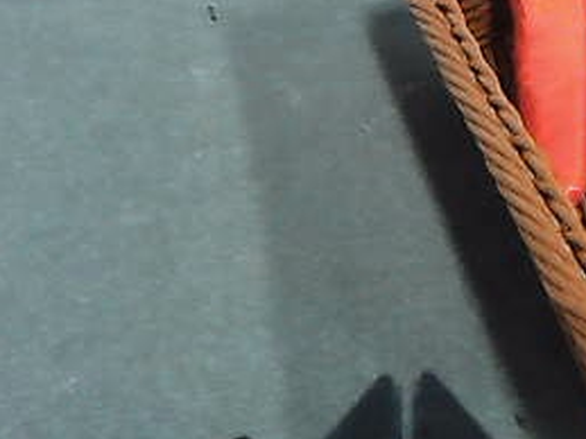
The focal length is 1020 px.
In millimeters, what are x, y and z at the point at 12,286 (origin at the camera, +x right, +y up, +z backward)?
(-84, -20, -326)

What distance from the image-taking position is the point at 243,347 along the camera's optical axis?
0.30 metres

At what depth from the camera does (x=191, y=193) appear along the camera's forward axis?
1.194ft

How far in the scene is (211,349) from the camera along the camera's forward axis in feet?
0.99

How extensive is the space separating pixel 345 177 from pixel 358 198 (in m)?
0.01

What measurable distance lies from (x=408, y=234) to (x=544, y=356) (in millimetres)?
68

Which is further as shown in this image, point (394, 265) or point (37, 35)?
point (37, 35)

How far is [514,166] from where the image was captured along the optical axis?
0.26 metres

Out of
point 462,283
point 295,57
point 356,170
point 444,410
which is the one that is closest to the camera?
point 444,410

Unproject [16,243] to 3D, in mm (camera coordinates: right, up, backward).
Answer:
(-87, -7, -343)

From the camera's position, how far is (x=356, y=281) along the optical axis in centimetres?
32.5

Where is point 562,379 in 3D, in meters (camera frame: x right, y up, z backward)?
(0.077, -0.046, -0.289)

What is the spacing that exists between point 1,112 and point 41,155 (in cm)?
3.6

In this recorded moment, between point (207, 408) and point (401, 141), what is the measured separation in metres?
0.15

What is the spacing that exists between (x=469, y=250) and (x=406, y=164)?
0.176ft

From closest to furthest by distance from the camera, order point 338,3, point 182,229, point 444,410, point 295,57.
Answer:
point 444,410 < point 182,229 < point 295,57 < point 338,3

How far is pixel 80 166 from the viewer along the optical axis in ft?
1.24

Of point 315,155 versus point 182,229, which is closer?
point 182,229

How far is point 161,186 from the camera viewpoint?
368 millimetres

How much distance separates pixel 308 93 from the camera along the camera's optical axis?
1.374ft

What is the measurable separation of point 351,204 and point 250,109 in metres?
0.07

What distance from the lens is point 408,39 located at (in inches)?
18.04

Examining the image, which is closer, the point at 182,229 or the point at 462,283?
the point at 462,283
